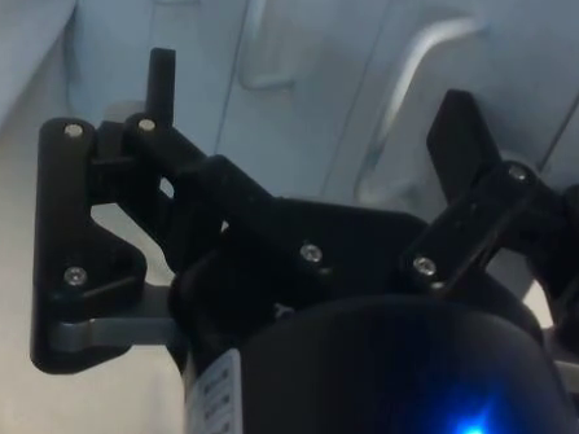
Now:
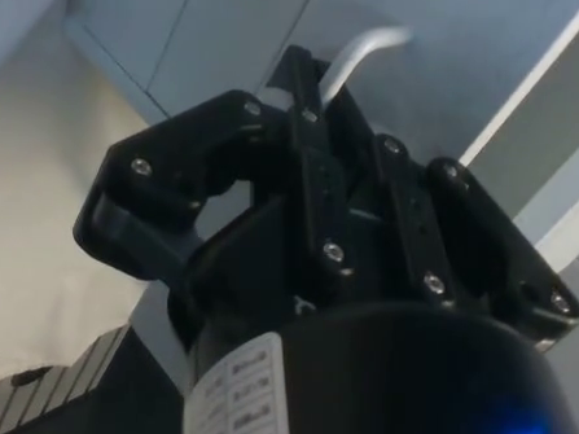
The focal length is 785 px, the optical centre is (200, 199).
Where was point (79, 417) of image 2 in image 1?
out of view
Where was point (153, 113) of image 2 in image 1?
hidden
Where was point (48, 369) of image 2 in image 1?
out of view
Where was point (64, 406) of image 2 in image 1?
out of view
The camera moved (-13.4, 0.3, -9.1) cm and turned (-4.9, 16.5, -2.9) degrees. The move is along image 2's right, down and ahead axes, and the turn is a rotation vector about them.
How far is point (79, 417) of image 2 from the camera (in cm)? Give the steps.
Same point in image 1: out of view, so can't triangulate
Depth by eye ≈ 118.7 cm
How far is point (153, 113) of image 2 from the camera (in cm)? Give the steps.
Same point in image 1: hidden, so can't triangulate
Depth by eye ≈ 53.1 cm
